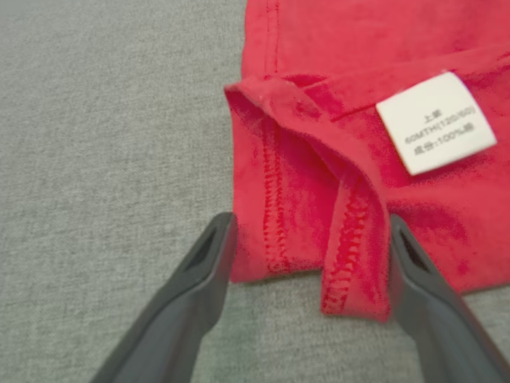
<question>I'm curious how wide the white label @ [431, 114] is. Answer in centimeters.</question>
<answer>About 2.6 cm</answer>
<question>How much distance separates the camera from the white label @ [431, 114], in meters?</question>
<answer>About 0.107 m</answer>
